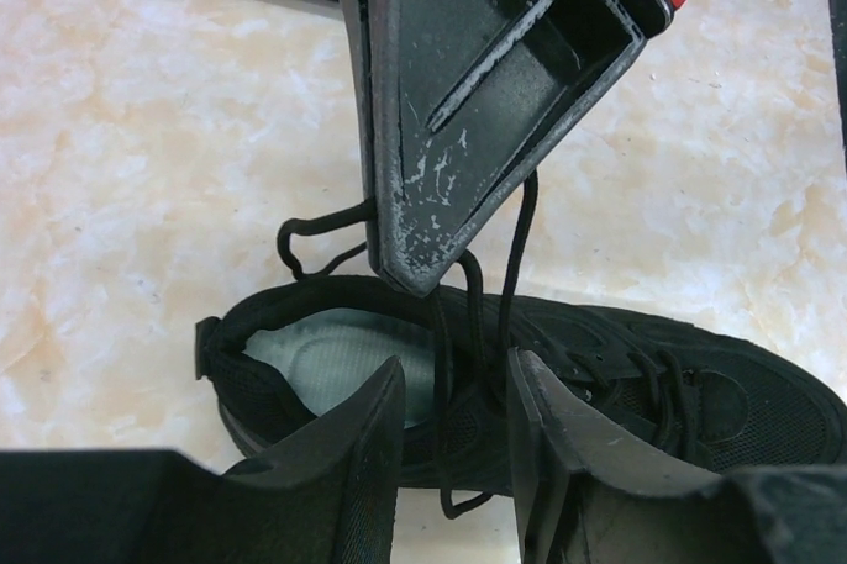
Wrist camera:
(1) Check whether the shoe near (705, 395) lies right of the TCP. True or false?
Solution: True.
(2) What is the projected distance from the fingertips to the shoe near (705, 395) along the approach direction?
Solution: The along-axis distance from the fingertips to the shoe near (705, 395) works out to 1.0 in.
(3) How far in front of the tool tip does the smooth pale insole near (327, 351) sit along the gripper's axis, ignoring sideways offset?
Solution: The along-axis distance from the fingertips to the smooth pale insole near (327, 351) works out to 1.6 in.
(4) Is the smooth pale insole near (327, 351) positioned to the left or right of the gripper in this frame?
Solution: Relative to my fingers, the smooth pale insole near (327, 351) is on my left.
